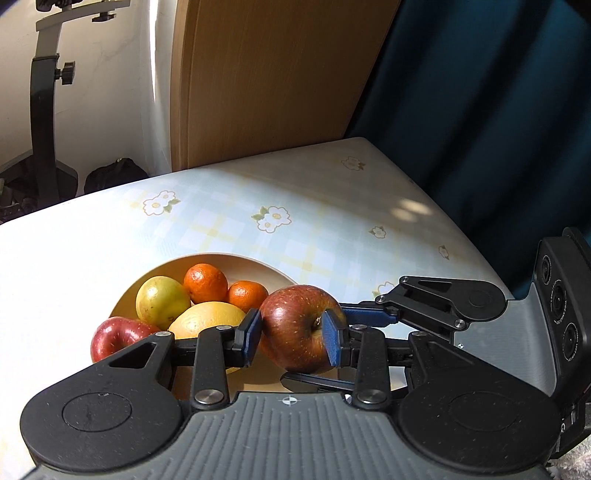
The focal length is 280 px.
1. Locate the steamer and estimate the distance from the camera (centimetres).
I can't see the steamer here.
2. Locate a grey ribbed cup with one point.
I'd need a view that shows the grey ribbed cup, and this one doesn't.
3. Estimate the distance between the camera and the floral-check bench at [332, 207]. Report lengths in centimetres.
36.7 centimetres or so.
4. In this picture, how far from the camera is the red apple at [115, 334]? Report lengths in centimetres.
Somewhere near 15.4 centimetres.
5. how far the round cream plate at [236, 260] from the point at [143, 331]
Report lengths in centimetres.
11.3 centimetres or so.
